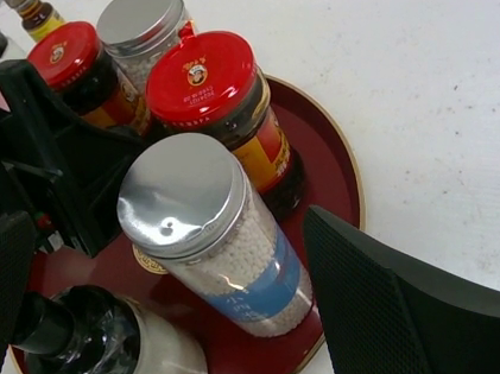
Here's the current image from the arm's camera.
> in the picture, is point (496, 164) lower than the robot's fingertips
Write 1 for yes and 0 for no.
0
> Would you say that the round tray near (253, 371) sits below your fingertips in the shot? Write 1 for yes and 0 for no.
1
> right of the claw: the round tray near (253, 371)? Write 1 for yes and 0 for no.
1
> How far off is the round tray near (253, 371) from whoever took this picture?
29.1 cm
